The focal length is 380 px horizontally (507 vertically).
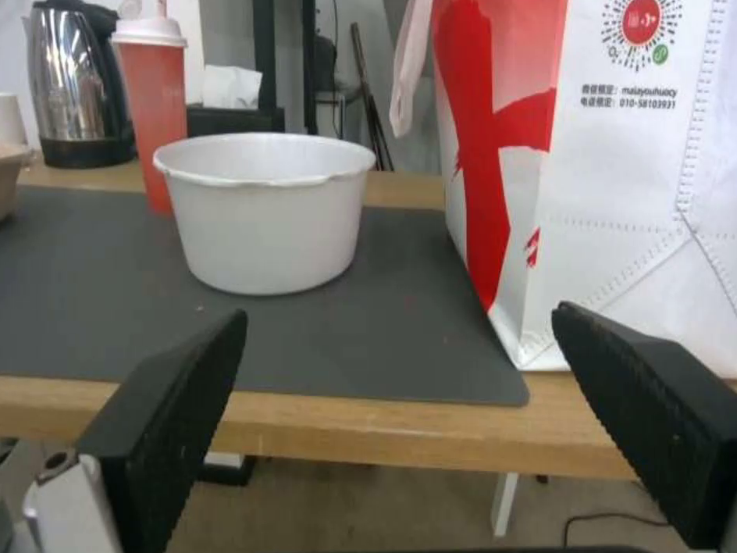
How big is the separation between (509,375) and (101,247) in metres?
0.459

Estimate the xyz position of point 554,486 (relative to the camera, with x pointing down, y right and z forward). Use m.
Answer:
(0.550, 0.651, 1.312)

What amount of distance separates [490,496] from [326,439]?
4.068 ft

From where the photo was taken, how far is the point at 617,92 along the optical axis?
0.249 meters

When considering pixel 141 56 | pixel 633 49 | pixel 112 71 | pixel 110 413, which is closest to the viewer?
pixel 110 413

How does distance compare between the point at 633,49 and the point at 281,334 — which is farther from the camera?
the point at 281,334

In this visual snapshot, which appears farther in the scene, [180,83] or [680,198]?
[180,83]

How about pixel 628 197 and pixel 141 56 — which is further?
pixel 141 56

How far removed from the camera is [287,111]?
129.6cm

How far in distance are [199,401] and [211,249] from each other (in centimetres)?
29.3

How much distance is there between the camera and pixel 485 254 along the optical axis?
0.326 meters

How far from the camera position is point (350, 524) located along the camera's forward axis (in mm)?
1184

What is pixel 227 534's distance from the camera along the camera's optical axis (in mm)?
1120

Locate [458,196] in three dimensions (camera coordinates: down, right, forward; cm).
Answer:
(-5.6, 8.5, 35.8)

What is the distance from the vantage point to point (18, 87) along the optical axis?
33.84 inches

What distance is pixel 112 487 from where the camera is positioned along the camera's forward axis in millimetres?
66

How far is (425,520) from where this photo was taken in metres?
1.218

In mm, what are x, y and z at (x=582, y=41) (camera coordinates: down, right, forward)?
(-116, 140, 247)

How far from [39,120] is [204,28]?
0.346m

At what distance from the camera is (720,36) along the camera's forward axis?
9.34 inches

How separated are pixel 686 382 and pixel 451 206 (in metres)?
0.316

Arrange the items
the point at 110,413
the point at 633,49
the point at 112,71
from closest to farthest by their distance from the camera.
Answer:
1. the point at 110,413
2. the point at 633,49
3. the point at 112,71

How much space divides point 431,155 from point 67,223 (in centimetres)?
284.0
